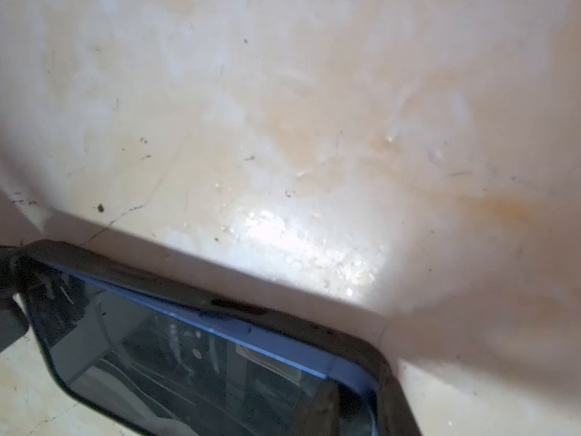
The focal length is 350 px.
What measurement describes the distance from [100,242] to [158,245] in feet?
0.095

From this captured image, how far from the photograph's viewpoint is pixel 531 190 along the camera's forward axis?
0.070 metres

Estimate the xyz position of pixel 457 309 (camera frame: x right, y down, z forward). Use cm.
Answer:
(4.5, 2.3, 8.8)

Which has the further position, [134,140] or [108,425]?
[108,425]

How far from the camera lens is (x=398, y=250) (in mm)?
91

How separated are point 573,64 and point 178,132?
10.2 centimetres

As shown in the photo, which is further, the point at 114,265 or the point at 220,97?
the point at 114,265

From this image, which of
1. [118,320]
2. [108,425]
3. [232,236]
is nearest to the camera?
[232,236]

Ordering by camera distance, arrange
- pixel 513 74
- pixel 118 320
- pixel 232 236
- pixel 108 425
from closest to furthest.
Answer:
1. pixel 513 74
2. pixel 232 236
3. pixel 118 320
4. pixel 108 425

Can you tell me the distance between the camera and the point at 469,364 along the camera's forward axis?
3.63 inches

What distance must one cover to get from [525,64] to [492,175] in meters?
0.023

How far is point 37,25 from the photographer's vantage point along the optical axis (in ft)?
0.408

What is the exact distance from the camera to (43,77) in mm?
131

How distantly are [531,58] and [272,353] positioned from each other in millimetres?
95

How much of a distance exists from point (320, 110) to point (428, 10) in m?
0.033

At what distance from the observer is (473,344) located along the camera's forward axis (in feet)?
0.294

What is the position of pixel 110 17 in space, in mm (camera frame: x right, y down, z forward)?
(-49, -53, 110)

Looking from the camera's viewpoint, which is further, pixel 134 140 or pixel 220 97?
pixel 134 140

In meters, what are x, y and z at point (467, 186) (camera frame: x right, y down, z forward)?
(0.042, -0.007, 0.077)

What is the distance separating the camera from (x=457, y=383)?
0.096 meters

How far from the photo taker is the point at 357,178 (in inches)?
3.53

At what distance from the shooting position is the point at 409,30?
72 mm

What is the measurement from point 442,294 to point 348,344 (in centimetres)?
3.2
